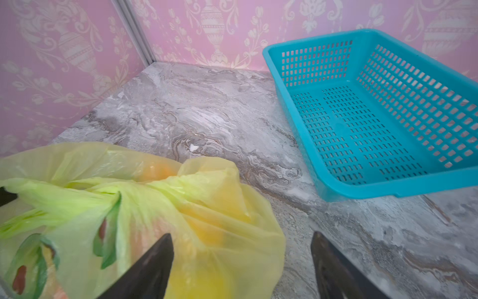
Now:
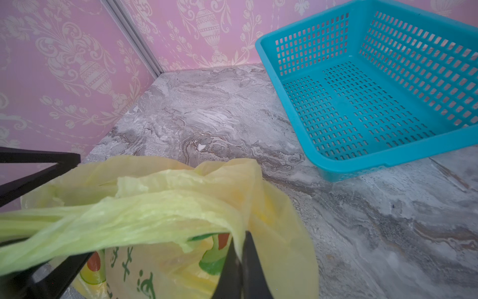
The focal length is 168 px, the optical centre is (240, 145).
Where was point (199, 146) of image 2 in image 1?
[192, 146]
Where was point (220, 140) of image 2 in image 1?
[214, 143]
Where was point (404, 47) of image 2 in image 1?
[400, 82]
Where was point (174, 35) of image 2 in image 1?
[174, 24]
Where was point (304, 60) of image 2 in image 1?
[306, 77]
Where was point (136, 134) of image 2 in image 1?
[118, 123]
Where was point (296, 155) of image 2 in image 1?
[293, 170]
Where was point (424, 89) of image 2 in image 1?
[414, 123]
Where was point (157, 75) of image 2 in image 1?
[148, 63]
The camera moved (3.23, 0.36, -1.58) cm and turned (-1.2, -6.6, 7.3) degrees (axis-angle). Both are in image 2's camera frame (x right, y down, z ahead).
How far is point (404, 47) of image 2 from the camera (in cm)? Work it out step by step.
Match in image 1: (400, 82)
Lens distortion: small, but non-square pixels can throw off triangulation
Depth ≈ 29.7 cm
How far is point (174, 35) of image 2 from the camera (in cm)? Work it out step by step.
Match in image 1: (174, 24)
Lens distortion: small, but non-square pixels can throw off triangulation
Depth ≈ 59.4 cm
